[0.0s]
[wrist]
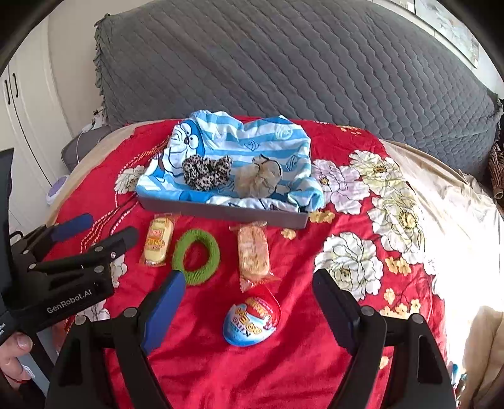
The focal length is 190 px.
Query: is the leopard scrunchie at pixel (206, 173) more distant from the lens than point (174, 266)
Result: yes
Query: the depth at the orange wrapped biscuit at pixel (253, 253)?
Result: about 239 millimeters
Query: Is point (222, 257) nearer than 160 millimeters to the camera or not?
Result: no
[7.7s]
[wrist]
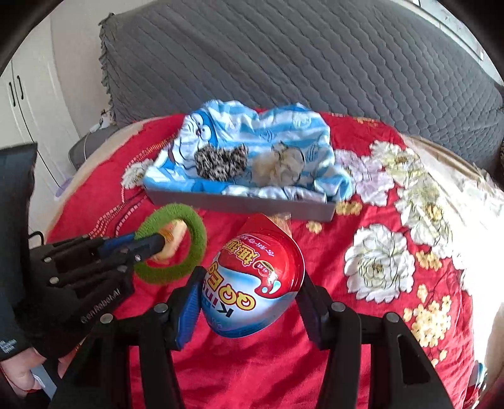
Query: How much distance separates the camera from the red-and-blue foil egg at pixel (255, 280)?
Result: about 84 millimeters
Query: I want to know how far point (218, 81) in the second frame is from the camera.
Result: about 519 millimeters
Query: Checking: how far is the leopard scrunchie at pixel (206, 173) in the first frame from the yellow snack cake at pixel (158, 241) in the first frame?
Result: about 150 millimeters
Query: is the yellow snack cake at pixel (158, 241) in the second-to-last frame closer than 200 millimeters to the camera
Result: no
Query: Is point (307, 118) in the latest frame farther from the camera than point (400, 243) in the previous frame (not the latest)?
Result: yes
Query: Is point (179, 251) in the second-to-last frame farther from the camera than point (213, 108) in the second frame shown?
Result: no
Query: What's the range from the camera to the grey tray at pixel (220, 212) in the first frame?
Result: about 296 millimeters
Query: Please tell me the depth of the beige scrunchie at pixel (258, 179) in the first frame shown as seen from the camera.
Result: about 292 millimeters
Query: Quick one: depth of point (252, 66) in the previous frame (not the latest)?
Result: about 479 millimeters
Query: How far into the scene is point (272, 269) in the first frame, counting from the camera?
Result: about 248 millimeters
